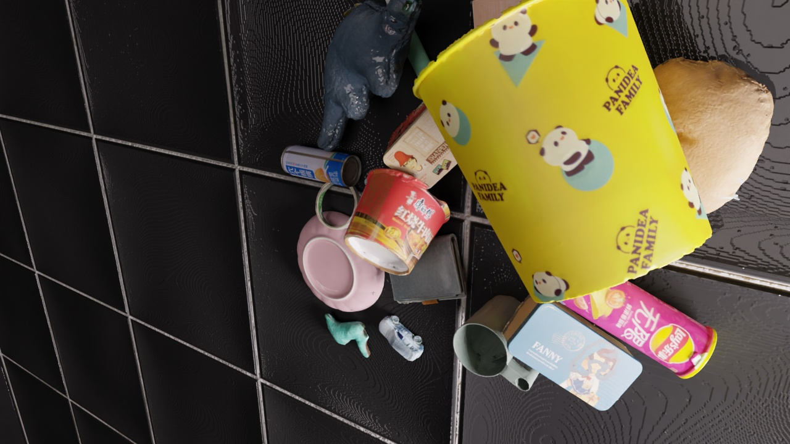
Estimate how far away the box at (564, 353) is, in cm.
74.0
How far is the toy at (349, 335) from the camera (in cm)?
105.2
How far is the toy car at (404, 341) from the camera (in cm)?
98.1
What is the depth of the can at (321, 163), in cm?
94.4
